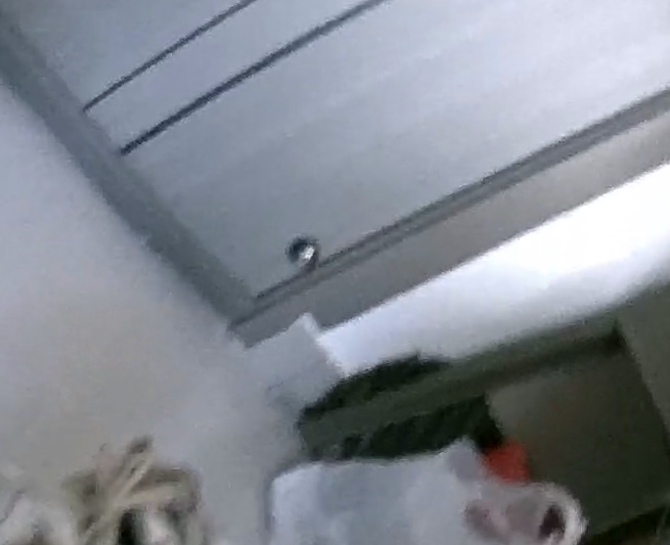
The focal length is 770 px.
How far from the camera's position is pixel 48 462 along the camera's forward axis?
16.50 inches

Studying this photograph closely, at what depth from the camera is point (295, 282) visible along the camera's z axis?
77.5 centimetres

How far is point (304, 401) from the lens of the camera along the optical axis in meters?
0.849

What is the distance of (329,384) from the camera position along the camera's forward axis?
0.836 meters

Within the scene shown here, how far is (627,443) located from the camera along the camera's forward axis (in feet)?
3.039

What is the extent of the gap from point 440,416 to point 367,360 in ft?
0.339

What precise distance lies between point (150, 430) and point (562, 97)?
1.575ft

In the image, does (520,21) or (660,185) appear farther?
(660,185)

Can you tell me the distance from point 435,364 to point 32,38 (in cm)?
54.2

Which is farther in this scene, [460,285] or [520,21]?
[460,285]

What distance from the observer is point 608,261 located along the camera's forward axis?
783 millimetres

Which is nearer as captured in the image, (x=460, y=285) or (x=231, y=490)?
(x=231, y=490)

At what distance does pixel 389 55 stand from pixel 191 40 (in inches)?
6.80

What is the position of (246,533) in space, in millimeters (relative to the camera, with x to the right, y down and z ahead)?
(-73, 222, 608)

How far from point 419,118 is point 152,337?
1.036ft

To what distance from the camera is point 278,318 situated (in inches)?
30.86

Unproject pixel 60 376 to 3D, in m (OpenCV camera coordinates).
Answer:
(-0.184, 0.068, 0.477)

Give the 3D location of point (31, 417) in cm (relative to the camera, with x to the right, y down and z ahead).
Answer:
(-18.5, 8.7, 42.4)

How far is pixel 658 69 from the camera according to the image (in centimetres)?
66.5

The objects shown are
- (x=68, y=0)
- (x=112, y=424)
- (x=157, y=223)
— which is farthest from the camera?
(x=157, y=223)

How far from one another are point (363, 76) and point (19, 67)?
304mm

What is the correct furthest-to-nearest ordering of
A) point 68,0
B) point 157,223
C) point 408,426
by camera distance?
point 408,426
point 157,223
point 68,0

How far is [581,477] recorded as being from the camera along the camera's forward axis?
0.954 meters
